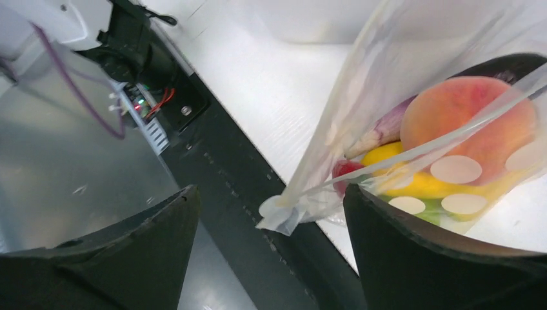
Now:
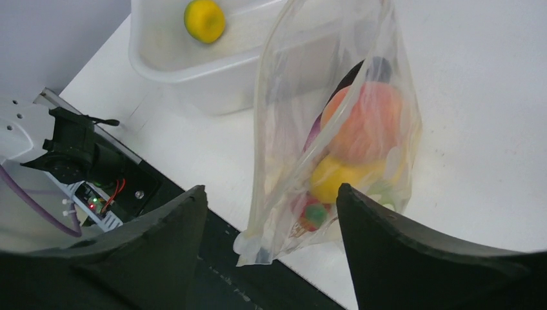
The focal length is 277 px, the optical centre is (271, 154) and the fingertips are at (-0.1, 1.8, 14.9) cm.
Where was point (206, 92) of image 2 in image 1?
[285, 12]
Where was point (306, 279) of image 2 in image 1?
[338, 250]
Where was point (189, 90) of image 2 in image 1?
[267, 5]
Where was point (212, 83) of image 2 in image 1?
[298, 4]
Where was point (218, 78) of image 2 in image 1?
[308, 0]
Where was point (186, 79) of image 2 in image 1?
out of view
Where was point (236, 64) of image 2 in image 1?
out of view
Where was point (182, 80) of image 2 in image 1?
out of view
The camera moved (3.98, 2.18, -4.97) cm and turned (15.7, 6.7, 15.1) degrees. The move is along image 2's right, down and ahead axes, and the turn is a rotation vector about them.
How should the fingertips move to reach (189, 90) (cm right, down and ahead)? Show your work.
Same point in image 1: (267, 5)
Lens distortion: small
With the camera's turn undone = (267, 5) rotated by (-15.7, -6.7, -15.1) degrees = (210, 100)
Disparity in x = 210 - 189 = 21 px
Pixels from centre = 210 - 271 = -61 px
Depth = (focal length · move right - pixels from centre · move ahead) / disparity = (277 · 3.98 - (-61) · (-4.97)) / 21 = (1102.46 - 303.17) / 21 = 799.29 / 21 = 38.1 cm
Right of the camera ≈ -11.1 cm
Down from the camera ≈ -8.7 cm
Offset = (right, down, depth) - fingertips = (-11.1, -8.7, 38.1) - (-0.1, 1.8, 14.9) = (-11.0, -10.5, 23.2) cm
Is that point where the fingertips would close? no
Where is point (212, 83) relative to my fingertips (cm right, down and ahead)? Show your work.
Same point in image 1: (298, 4)
Lens distortion: small
With the camera's turn undone = (298, 4) rotated by (-15.7, -6.7, -15.1) degrees = (238, 93)
Disparity in x = 238 - 212 = 26 px
Pixels from centre = 238 - 271 = -33 px
Depth = (focal length · move right - pixels from centre · move ahead) / disparity = (277 · 3.98 - (-33) · (-4.97)) / 26 = (1102.46 - 164.01) / 26 = 938.45 / 26 = 36.1 cm
Right of the camera = (x - centre x) · depth / focal length = (212 - 271) · 36.1 / 277 = -7.7 cm
Down from the camera = (y - centre y) · depth / focal length = (83 - 154) · 36.1 / 277 = -9.3 cm
Offset = (right, down, depth) - fingertips = (-7.7, -9.3, 36.1) - (-0.1, 1.8, 14.9) = (-7.6, -11.1, 21.2) cm
Is that point where the fingertips would close? no
